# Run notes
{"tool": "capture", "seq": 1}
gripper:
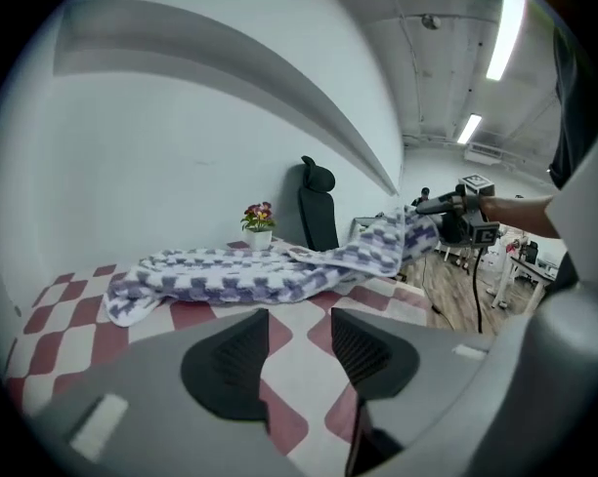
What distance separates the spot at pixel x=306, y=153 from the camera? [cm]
78.3 centimeters
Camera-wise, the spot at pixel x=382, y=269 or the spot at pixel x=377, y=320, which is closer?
the spot at pixel x=377, y=320
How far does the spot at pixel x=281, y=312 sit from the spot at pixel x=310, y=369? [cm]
10.4 centimeters
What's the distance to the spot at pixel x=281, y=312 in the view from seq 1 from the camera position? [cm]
22.8 centimeters
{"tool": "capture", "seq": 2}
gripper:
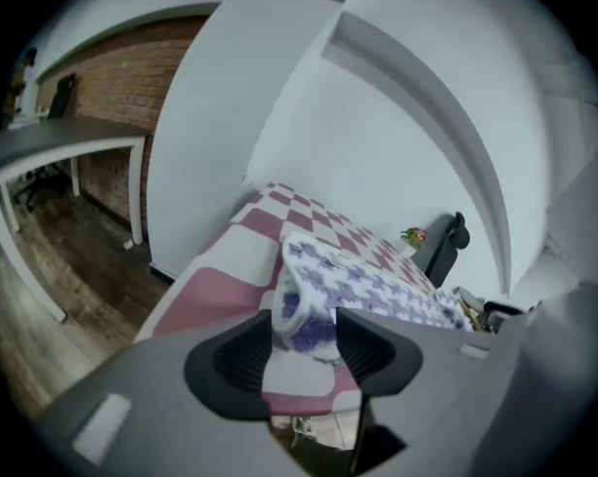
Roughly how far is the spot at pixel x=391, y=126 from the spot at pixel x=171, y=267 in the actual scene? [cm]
127.4 centimeters
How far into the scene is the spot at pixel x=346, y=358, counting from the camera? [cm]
8.6 centimeters
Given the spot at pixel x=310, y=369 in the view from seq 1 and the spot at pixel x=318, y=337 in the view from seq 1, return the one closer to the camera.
the spot at pixel x=310, y=369 in the view from seq 1
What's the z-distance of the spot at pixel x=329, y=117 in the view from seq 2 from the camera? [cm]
48.7 centimeters
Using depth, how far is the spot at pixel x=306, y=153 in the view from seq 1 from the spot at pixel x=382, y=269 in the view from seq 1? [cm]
77.4 centimeters
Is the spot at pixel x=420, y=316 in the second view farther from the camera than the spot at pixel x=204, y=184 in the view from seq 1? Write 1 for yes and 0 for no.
0
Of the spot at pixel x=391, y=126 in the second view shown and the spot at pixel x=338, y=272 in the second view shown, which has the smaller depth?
the spot at pixel x=338, y=272 in the second view shown
